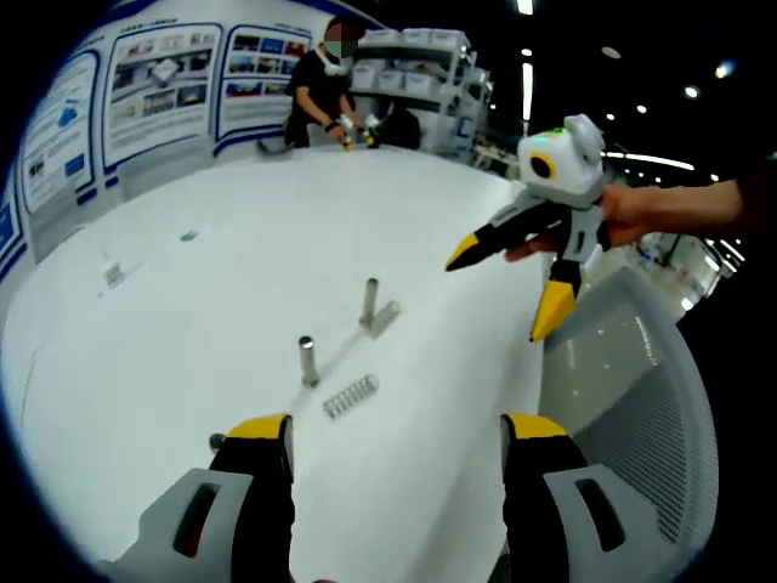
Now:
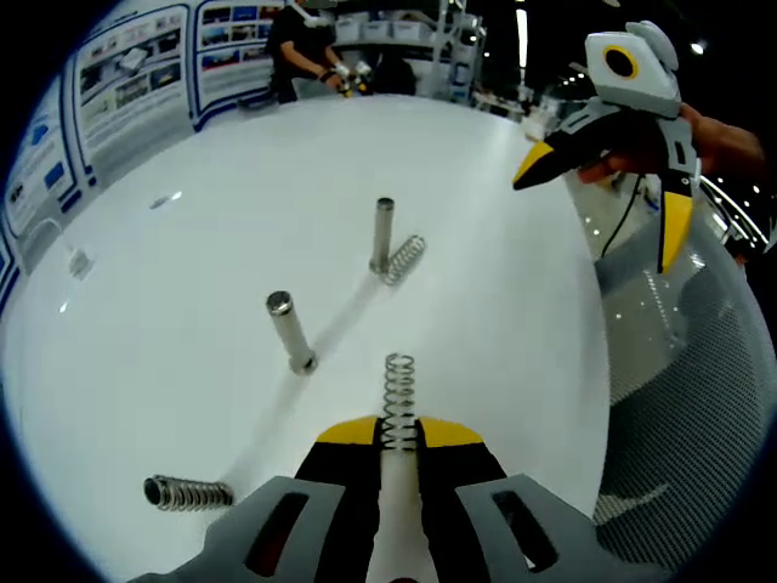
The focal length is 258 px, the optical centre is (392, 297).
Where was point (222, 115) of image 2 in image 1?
[239, 146]
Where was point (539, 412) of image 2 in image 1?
[468, 430]
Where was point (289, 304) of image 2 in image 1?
[312, 343]
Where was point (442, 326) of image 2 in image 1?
[404, 367]
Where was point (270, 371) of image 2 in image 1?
[287, 384]
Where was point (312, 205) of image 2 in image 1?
[320, 268]
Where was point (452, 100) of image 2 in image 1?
[454, 154]
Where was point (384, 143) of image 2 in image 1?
[382, 211]
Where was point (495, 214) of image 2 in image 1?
[463, 284]
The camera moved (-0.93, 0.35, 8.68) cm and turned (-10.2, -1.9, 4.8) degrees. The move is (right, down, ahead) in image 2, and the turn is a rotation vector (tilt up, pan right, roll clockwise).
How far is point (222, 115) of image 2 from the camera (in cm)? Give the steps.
Same point in image 1: (239, 146)
Lens distortion: too large to triangulate
Depth by eye ≈ 141.0 cm
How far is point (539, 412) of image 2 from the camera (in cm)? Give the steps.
Same point in image 1: (468, 430)
Lens distortion: too large to triangulate
Depth by eye ≈ 13.3 cm
